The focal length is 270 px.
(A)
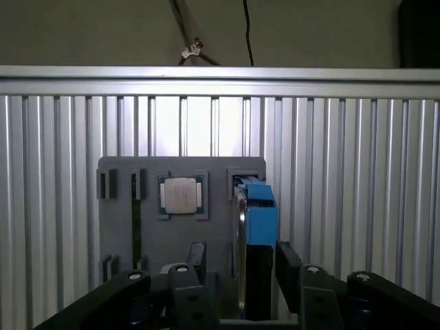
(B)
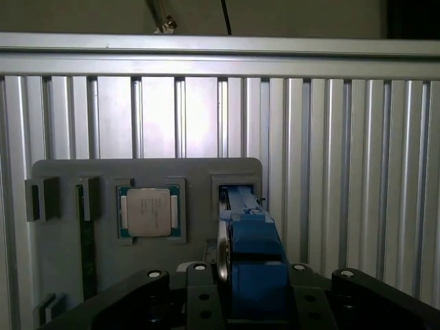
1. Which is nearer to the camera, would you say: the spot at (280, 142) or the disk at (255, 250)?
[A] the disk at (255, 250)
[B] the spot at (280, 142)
A
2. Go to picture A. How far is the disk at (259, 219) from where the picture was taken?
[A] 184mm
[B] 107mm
A
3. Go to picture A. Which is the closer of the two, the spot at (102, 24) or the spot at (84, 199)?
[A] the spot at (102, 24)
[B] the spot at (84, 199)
B
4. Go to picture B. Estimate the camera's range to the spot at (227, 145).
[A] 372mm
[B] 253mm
B
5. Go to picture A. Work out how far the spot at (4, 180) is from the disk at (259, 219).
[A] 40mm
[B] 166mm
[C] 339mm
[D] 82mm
C
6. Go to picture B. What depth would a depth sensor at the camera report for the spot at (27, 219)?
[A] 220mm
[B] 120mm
A
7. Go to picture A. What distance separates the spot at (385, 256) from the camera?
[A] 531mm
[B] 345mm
B
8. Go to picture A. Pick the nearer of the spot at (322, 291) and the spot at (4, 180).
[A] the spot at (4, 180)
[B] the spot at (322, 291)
B
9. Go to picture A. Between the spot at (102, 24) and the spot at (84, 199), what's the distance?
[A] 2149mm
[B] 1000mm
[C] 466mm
B
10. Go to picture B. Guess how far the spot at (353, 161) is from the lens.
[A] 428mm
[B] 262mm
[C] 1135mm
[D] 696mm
B
